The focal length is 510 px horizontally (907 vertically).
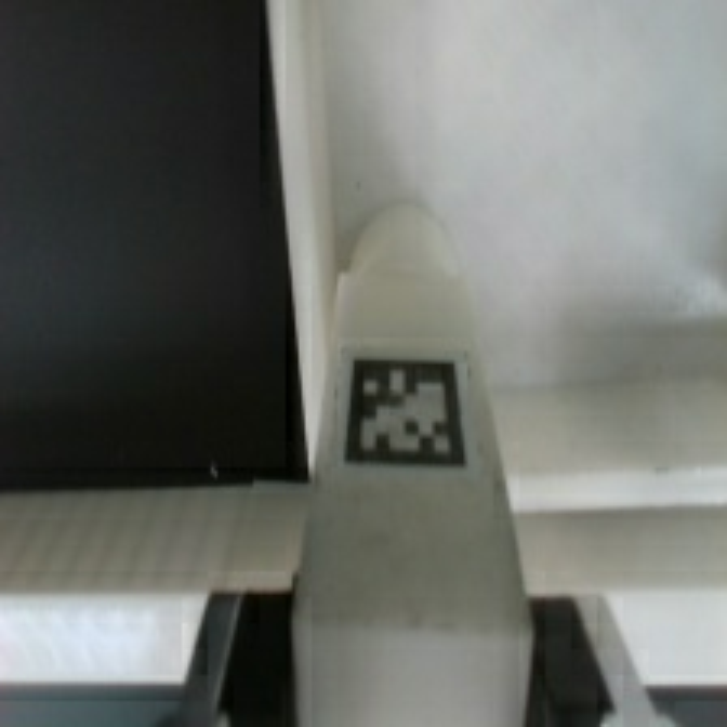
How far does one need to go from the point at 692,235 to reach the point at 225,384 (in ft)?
0.46

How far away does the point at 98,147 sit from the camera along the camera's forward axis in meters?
0.15

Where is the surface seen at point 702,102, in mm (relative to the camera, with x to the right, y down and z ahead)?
(85, -37, 131)

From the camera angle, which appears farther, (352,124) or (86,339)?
(86,339)

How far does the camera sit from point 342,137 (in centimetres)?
14.0

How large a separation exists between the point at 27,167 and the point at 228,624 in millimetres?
120

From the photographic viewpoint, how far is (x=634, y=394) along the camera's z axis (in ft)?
0.50

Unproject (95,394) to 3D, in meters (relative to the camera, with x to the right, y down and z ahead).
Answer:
(-0.090, 0.007, 0.170)

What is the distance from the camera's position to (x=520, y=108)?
0.14 meters

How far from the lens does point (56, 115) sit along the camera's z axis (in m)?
0.15

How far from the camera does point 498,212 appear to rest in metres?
0.14

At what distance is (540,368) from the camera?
0.15 m

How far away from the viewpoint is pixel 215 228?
0.499 ft

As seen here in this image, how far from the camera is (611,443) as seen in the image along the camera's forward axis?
0.15m

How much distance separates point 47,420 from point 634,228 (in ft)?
0.62

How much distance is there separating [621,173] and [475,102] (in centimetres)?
4.1

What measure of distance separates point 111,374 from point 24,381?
0.03 m

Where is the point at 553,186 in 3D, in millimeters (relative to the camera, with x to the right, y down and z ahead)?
(50, -26, 140)

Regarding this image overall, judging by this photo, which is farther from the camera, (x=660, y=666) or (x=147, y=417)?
(x=147, y=417)

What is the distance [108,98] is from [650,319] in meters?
0.16
